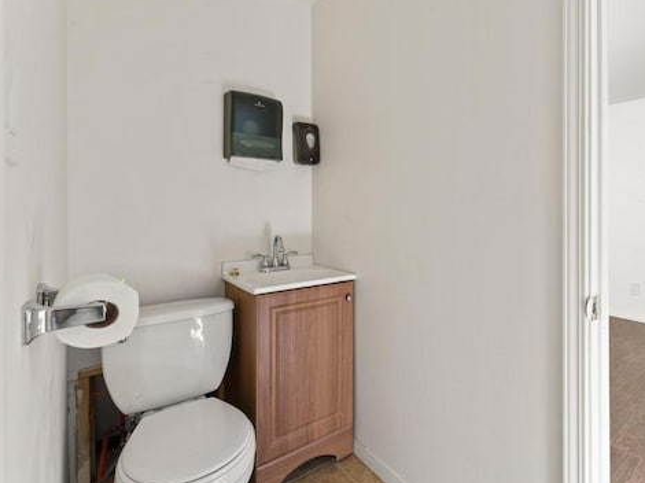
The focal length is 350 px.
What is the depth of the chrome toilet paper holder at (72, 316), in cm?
47.1
